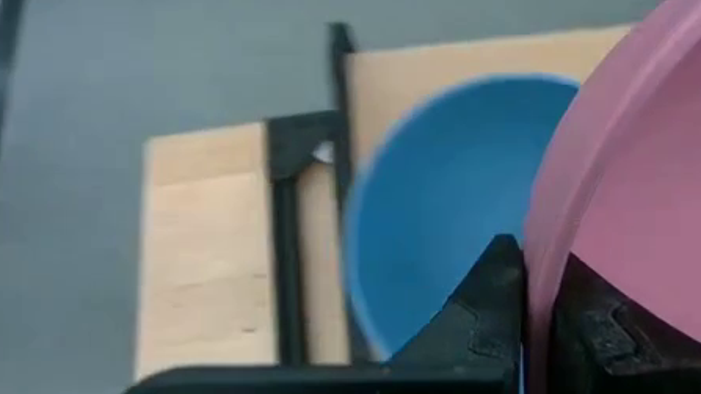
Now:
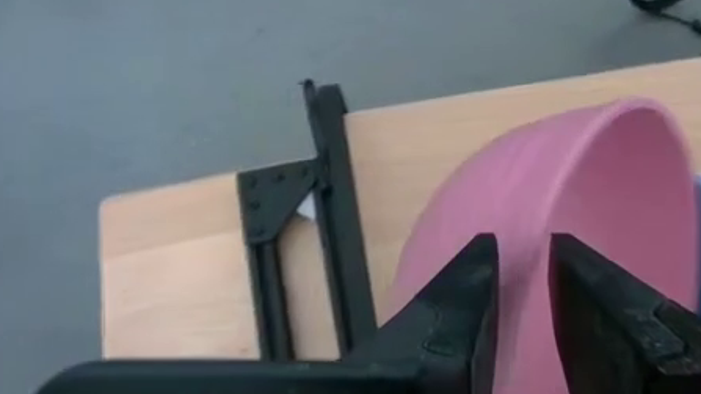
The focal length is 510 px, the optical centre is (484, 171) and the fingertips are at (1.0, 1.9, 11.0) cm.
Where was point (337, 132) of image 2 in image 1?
[341, 70]
